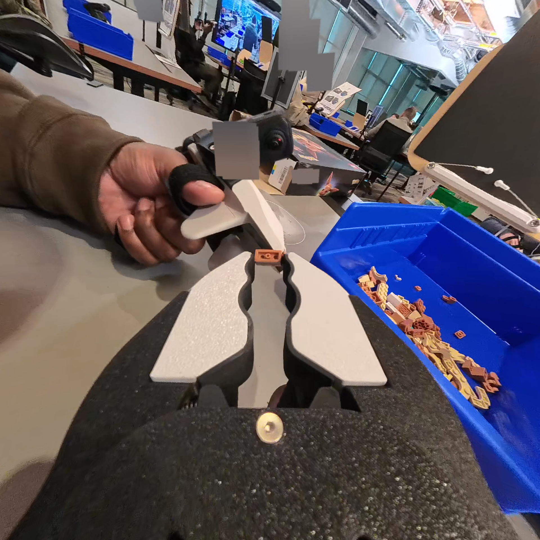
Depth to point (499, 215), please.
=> 40.0 cm
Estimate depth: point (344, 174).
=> 55.9 cm
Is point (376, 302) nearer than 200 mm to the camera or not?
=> nope
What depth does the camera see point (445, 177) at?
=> 43.3 cm
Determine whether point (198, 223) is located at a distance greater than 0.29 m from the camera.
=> nope
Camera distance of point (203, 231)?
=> 14.9 cm
